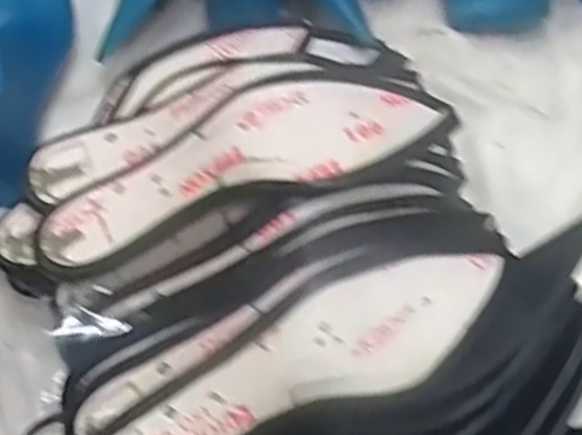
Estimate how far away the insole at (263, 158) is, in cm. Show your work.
Edge pixels: (34, 249), (444, 105)
Real size ≈ 23.7 cm
Size in the image = sqrt((444 - 34)^2 + (249 - 105)^2) = 435 px
Focal length ≈ 820 px
Distance from the camera = focal length * real size / size in the image = 820 * 23.7 / 435 = 44.7 cm
